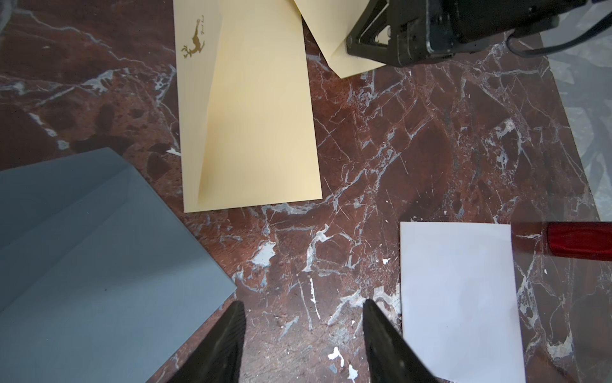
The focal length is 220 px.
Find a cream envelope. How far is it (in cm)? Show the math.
Location: (252, 126)
Endpoints: (178, 106), (310, 96)
Size in pixels = √((310 - 178)² + (106 - 96)²) = 132 px
Real size ≈ 11.0 cm
Distance = focal length · real size / size in pixels = 220 · 11.0 / 132 = 18.3 cm
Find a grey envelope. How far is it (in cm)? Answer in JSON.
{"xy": [92, 258], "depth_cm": 13.5}
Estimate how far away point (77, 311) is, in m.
0.129
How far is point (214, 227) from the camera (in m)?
0.162
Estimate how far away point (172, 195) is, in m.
0.155
